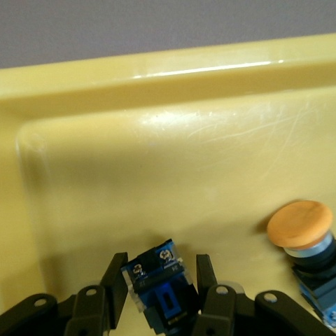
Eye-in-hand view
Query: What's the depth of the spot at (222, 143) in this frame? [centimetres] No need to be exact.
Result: 17
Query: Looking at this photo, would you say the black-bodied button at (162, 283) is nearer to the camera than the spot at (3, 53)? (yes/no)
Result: Yes
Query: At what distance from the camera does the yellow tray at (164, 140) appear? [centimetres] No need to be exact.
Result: 17
